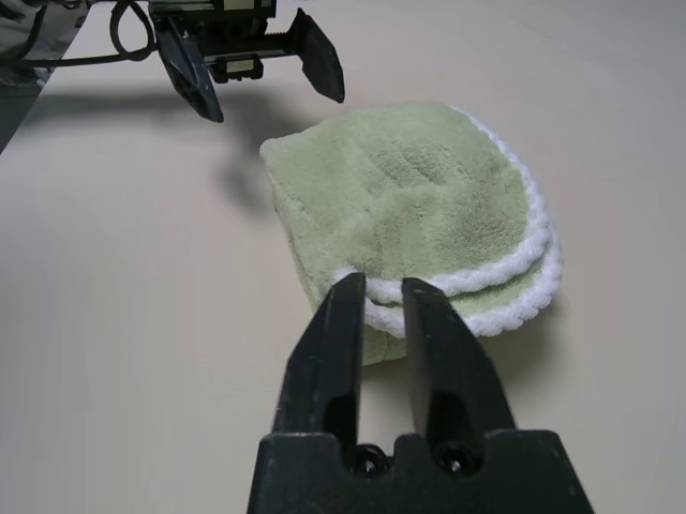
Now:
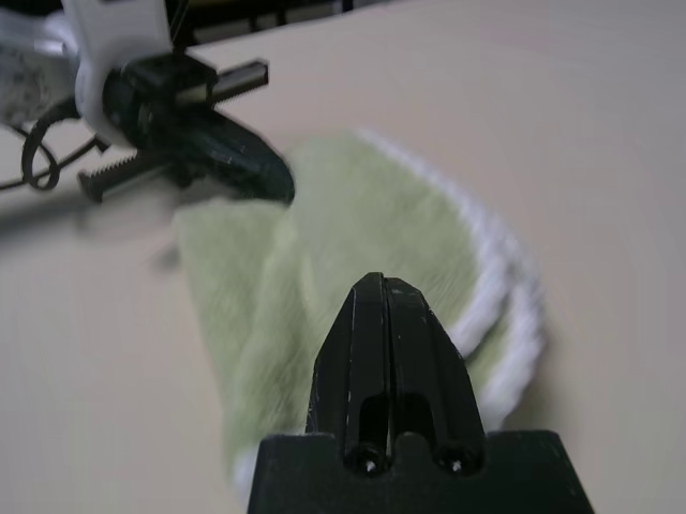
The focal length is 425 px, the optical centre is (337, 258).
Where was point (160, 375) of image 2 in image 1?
[255, 262]
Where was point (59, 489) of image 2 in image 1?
[181, 316]
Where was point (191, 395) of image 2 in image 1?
[278, 281]
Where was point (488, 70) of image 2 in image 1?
[550, 98]
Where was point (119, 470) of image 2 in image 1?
[224, 315]
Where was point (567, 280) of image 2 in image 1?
[577, 270]
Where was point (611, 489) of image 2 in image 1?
[573, 400]
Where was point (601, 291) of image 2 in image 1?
[601, 284]
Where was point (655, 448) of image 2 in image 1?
[611, 386]
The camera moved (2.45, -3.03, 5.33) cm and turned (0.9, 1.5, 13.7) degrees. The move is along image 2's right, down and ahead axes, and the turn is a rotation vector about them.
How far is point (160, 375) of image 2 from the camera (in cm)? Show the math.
In image 1: (255, 262)
Lens distortion: small
Without the rotation = (255, 262) rotated by (-0.9, -1.5, -13.7) degrees = (248, 289)
Parallax in x = 248 - 160 = 88 px
Pixels from centre = 248 - 337 = -89 px
Depth = (focal length * move right - pixels from centre * move ahead) / parallax = (425 * 2.45 - (-89) * 5.33) / 88 = (1041.25 - (-474.37)) / 88 = 1515.62 / 88 = 17.2 cm
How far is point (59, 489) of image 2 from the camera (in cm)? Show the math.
In image 1: (181, 316)
Lens distortion: small
Without the rotation = (181, 316) rotated by (-0.9, -1.5, -13.7) degrees = (187, 360)
Parallax in y = 360 - 489 = -129 px
Pixels from centre = 360 - 258 = 102 px
Depth = (focal length * move down - pixels from centre * move ahead) / parallax = (425 * (-3.03) - 102 * 5.33) / (-129) = (-1287.75 - 543.66) / (-129) = -1831.41 / (-129) = 14.2 cm
